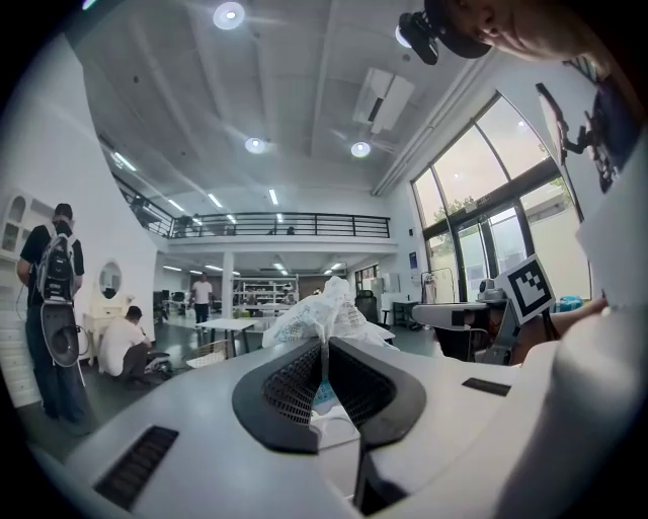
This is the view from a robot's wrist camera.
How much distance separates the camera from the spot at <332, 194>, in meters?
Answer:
Around 5.187 m
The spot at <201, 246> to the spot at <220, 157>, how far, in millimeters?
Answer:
Around 3447 mm
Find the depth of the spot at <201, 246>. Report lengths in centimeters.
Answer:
Around 404.2 cm
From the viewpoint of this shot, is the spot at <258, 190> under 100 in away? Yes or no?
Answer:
No
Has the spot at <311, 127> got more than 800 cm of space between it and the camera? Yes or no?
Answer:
No
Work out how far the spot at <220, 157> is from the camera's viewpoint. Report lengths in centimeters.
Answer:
Around 443.2 cm
